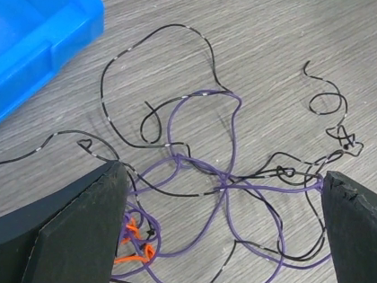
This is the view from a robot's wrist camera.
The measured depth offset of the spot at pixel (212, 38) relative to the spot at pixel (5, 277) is 23 cm.
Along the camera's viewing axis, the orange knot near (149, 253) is 26 cm out.
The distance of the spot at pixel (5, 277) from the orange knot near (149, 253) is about 19 cm.
